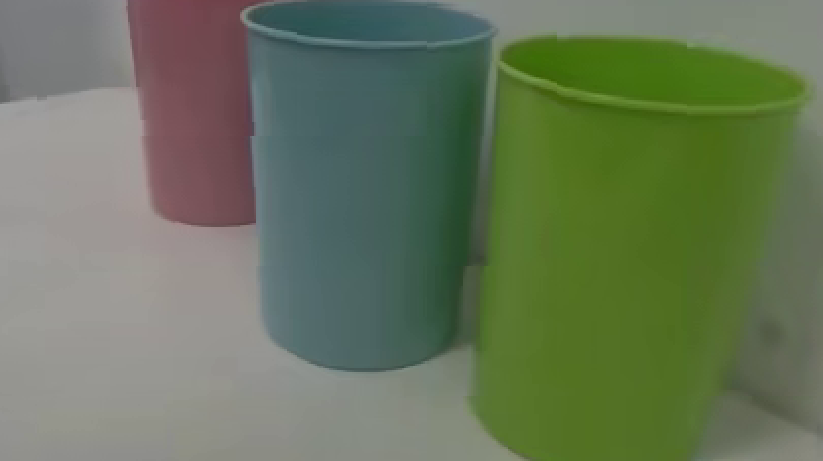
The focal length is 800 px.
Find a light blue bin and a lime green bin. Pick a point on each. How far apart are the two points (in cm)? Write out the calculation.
Light blue bin: at (364, 187), depth ≈ 48.8 cm
Lime green bin: at (630, 258), depth ≈ 39.4 cm
Gap across the image ≈ 14.1 cm
Depth gap = 48.8 - 39.4 = 9.4 cm
Distance = sqrt(gap across the image^2 + depth gap^2) = sqrt(14.1^2 + 9.4^2) = 16.9 cm
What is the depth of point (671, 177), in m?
0.37
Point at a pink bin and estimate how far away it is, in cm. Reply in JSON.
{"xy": [204, 94], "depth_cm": 69.2}
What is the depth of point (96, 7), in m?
1.17
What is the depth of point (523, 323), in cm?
44.2
